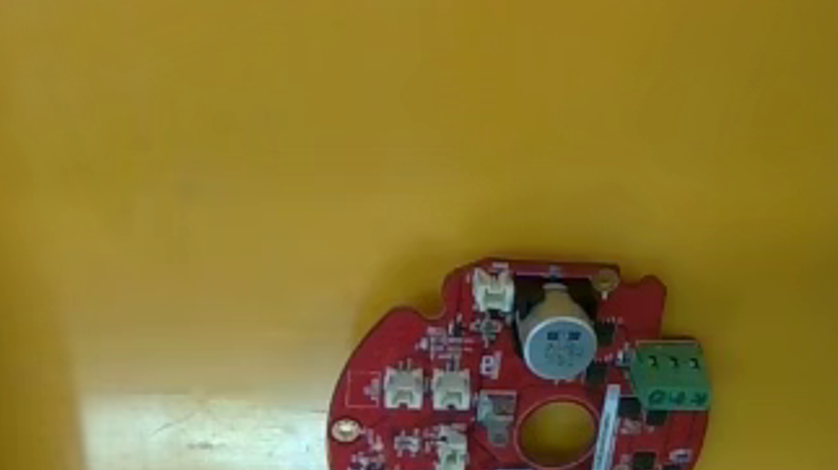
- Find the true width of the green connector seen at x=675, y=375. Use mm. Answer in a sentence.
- Edge to edge, the green connector seen at x=675, y=375 spans 18 millimetres.
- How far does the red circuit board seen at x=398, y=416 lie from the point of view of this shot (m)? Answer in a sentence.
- The red circuit board seen at x=398, y=416 sits 0.231 metres from the camera.
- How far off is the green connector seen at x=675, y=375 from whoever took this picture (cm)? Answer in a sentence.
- Relative to the camera, the green connector seen at x=675, y=375 sits at a depth of 23.6 centimetres.
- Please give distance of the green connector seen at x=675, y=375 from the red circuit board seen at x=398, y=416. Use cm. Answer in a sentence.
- The distance from the green connector seen at x=675, y=375 to the red circuit board seen at x=398, y=416 is 6.4 centimetres.
